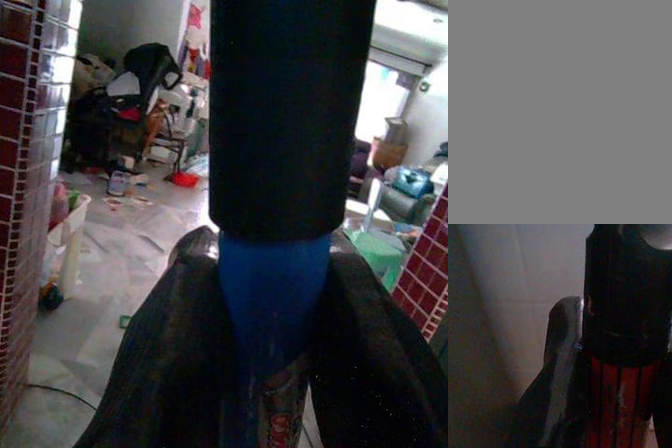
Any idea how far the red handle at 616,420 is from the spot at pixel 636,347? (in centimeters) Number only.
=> 2.5
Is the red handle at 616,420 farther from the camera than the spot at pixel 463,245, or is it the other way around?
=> spot at pixel 463,245
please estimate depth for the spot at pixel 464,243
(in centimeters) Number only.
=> 64.5
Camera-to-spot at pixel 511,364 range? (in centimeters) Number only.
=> 87.3
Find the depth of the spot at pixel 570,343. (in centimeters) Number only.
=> 7.8
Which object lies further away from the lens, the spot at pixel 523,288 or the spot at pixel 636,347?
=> spot at pixel 523,288
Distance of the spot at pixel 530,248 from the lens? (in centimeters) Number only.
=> 64.0
